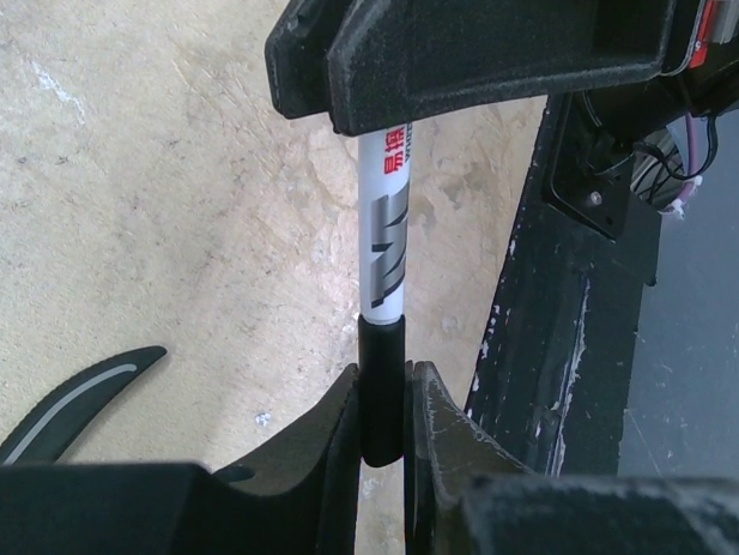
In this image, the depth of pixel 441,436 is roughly 0.089 m.
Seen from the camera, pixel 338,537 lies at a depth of 0.084 m.
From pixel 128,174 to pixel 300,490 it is 0.204 m.
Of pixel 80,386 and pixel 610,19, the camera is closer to pixel 610,19.
